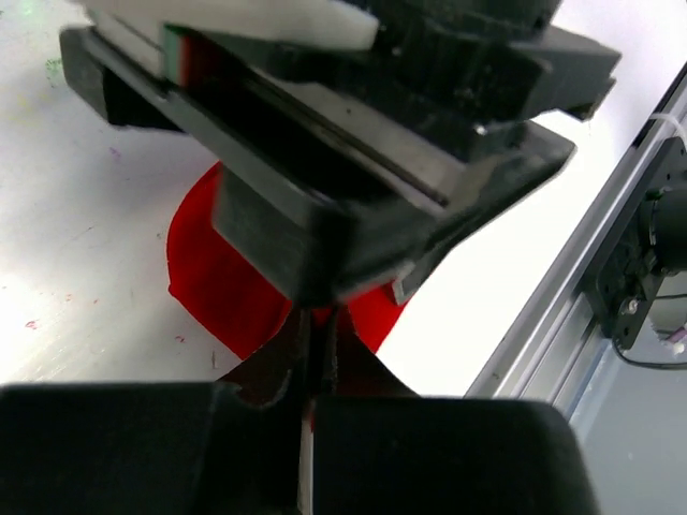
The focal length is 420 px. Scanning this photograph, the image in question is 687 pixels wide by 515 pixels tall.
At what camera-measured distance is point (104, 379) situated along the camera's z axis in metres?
0.13

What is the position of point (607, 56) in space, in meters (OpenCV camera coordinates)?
(0.050, -0.039, 0.079)

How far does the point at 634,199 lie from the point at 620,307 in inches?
3.51

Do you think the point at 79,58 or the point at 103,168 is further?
the point at 103,168

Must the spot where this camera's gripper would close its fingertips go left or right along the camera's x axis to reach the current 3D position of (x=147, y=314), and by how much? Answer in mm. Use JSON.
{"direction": "left", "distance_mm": 59}

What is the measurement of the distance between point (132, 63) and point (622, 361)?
1.146 ft

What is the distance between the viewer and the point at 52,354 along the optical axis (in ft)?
0.41

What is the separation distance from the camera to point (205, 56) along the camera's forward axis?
0.06 meters

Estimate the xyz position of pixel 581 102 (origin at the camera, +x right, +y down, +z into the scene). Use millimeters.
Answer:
(49, -32, 85)

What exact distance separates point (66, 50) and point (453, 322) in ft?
0.63

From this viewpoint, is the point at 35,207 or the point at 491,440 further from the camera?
the point at 35,207

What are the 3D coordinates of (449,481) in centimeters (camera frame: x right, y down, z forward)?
(0.8, 1.5, 2.9)

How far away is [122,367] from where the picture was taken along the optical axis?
135 mm

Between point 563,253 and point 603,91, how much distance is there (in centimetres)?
20.3

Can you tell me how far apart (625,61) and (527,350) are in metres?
0.26

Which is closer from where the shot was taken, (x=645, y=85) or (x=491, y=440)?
(x=491, y=440)

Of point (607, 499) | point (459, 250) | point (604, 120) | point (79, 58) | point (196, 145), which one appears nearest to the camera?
point (79, 58)

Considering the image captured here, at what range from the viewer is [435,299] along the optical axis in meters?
0.21

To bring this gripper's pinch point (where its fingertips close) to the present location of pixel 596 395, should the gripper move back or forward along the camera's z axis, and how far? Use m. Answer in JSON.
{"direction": "forward", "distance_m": 0.130}

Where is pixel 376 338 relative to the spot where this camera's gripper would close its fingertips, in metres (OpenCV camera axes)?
(0.019, 0.011, 0.007)

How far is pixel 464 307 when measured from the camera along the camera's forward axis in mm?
223

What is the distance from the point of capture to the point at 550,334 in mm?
262

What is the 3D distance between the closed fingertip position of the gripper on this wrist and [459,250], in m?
0.10

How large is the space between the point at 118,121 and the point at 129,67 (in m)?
0.02

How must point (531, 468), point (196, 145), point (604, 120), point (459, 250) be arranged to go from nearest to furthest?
point (531, 468), point (196, 145), point (459, 250), point (604, 120)

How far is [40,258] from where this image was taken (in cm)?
12.5

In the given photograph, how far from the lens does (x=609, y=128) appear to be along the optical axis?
1.041 feet
